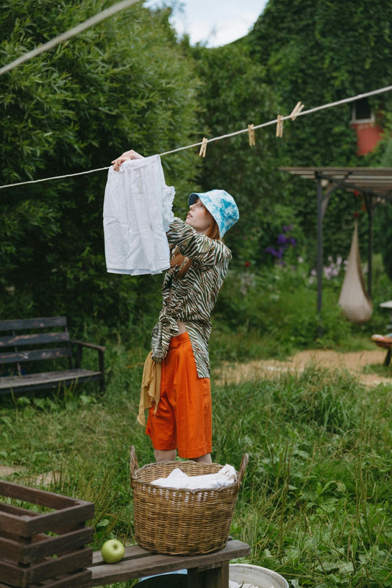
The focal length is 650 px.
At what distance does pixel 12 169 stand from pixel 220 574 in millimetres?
4348

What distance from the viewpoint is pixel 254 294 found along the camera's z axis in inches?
429

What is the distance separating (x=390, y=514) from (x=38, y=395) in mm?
3633

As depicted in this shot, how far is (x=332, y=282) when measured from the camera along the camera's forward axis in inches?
526

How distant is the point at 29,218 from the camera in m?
6.04

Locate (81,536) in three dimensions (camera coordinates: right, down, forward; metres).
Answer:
(-0.37, 0.78, 2.09)

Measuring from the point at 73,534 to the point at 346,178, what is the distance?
8553mm

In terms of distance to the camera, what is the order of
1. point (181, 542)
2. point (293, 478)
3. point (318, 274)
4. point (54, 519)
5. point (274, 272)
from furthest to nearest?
point (274, 272) → point (318, 274) → point (293, 478) → point (181, 542) → point (54, 519)

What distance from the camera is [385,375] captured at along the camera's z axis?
748cm

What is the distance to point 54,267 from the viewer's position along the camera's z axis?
697 cm

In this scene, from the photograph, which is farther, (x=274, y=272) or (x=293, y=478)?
(x=274, y=272)

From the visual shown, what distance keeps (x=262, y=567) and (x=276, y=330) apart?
6.88 meters

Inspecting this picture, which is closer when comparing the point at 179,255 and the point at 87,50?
the point at 179,255

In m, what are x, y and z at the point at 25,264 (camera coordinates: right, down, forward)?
(-1.87, -0.32, 7.13)

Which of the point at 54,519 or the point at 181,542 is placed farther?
the point at 181,542

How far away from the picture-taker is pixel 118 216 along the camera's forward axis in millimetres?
3004

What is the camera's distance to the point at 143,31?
24.5 feet

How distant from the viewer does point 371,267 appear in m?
11.7

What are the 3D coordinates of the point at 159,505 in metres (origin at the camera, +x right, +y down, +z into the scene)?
(-0.13, 0.78, 2.41)

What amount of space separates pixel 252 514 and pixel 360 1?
14.7 m

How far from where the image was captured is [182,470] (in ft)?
9.34

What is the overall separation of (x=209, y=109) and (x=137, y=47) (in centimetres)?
425

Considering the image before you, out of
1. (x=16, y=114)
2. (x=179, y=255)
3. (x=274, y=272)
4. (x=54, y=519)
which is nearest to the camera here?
(x=54, y=519)
